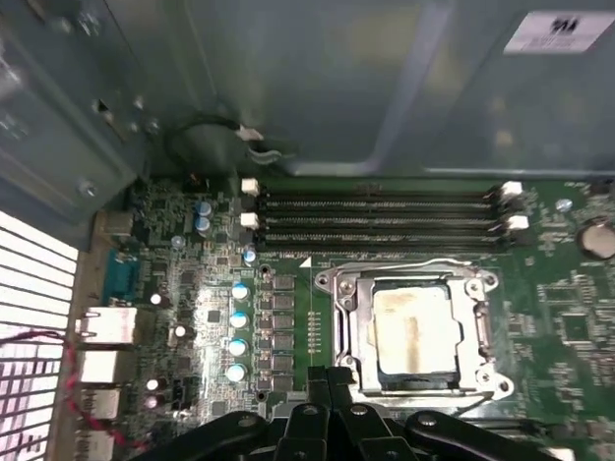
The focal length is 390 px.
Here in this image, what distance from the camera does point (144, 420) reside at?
194 millimetres

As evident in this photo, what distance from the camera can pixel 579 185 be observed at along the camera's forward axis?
24.2 cm

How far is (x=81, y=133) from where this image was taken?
14.1 cm

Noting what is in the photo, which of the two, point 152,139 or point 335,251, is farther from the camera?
point 335,251

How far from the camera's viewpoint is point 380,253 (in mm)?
225

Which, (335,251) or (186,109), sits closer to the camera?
(186,109)

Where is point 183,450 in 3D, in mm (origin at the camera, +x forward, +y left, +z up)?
(93, 30, -54)

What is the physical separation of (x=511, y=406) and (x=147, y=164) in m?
0.22

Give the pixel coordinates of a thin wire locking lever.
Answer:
(404, 265)

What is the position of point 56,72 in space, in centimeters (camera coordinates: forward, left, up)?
(12.2, 7.9, 5.0)

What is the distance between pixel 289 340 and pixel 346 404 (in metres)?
0.08

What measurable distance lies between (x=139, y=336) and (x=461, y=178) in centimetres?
20.2

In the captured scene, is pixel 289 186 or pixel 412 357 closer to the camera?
pixel 412 357

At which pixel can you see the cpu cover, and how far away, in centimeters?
(356, 318), 20.7 centimeters

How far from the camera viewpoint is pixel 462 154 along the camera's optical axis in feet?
0.72

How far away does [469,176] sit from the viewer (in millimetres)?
238

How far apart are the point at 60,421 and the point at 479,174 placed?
9.89 inches

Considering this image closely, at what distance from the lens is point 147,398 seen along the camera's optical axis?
0.619 feet

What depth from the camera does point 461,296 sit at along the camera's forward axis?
0.21 metres
